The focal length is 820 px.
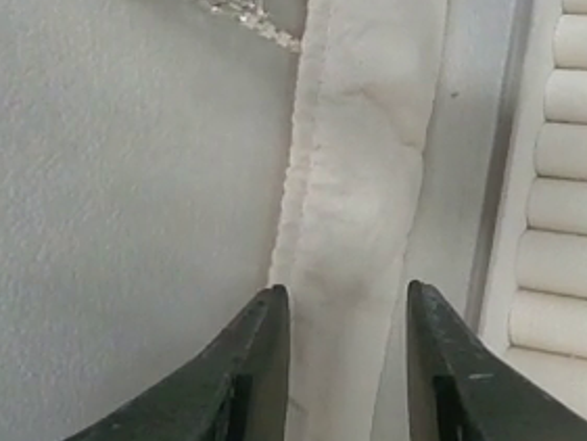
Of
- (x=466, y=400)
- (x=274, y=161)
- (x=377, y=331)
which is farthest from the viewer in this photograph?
(x=377, y=331)

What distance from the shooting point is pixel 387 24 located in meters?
0.173

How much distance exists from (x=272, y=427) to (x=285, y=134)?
0.066 metres

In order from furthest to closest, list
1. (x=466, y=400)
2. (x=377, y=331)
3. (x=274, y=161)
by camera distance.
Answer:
(x=377, y=331)
(x=274, y=161)
(x=466, y=400)

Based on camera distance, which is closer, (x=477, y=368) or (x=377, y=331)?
(x=477, y=368)

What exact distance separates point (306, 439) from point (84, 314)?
0.191 feet

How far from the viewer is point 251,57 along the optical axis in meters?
0.155

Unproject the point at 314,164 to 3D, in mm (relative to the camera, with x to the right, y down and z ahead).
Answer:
(4, -12, 166)

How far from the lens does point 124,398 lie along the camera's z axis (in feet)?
0.473

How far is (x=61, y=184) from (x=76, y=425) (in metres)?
0.040

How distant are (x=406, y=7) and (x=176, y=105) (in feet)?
0.201

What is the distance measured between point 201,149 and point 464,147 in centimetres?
7.1

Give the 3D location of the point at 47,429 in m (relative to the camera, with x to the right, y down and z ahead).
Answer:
(-0.039, 0.033, 0.134)

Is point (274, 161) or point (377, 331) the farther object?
point (377, 331)

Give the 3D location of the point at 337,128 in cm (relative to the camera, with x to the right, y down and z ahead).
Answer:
(0.9, -1.9, 16.7)

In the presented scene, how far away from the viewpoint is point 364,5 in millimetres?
169

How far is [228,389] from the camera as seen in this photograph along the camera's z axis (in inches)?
3.81

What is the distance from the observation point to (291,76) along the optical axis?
0.535 ft

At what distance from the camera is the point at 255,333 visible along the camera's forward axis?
0.117 meters

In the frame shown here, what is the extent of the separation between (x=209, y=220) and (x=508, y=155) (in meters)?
0.077

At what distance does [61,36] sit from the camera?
12.7cm

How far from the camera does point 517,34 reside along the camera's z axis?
0.189 m
